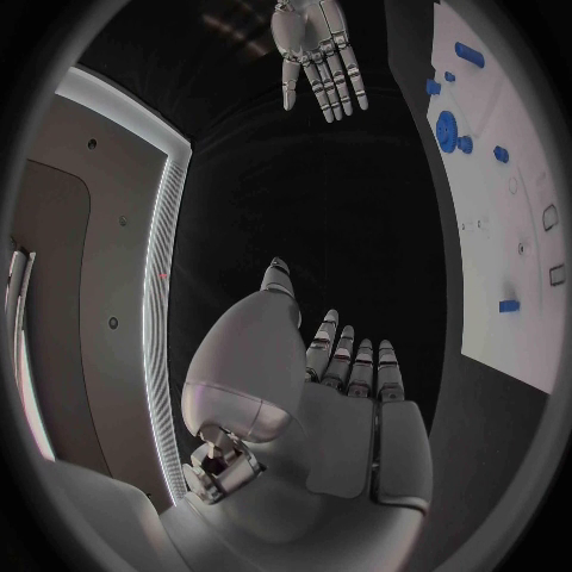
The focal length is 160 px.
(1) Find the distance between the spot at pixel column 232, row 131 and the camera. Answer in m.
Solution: 0.802 meters or so.
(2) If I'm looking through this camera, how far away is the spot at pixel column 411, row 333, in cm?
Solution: 39.9 centimeters.
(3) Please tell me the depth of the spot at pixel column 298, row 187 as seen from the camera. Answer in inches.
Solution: The depth is 23.3 inches.
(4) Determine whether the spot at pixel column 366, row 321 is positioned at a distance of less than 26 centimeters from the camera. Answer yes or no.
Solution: no
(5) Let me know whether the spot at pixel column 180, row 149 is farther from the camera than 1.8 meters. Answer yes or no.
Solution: no
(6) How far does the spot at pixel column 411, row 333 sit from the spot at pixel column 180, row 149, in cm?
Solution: 179.3 centimeters or so.
